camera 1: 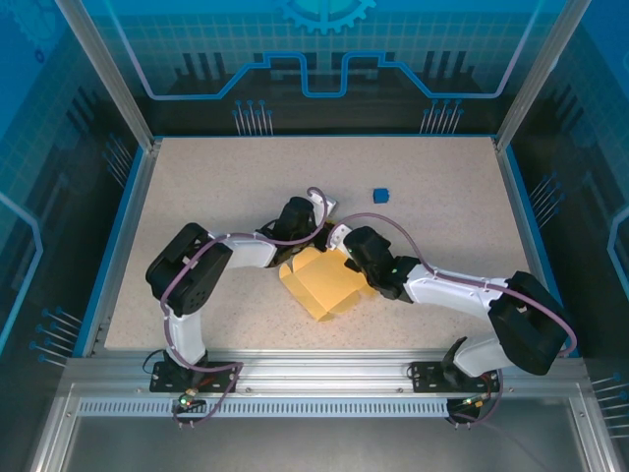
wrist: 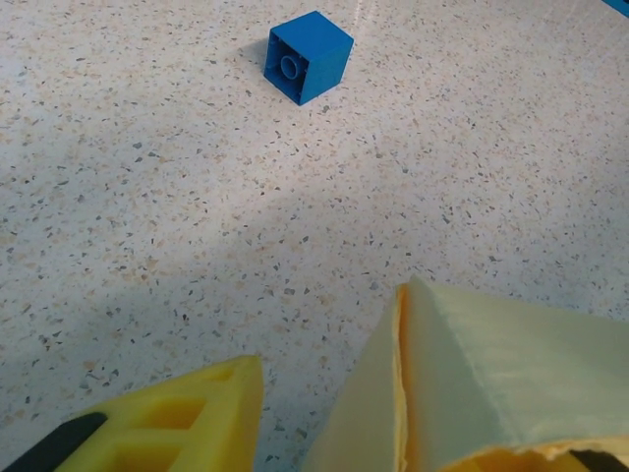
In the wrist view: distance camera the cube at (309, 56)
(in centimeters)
20.4
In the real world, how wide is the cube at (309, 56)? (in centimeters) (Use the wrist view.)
5.3
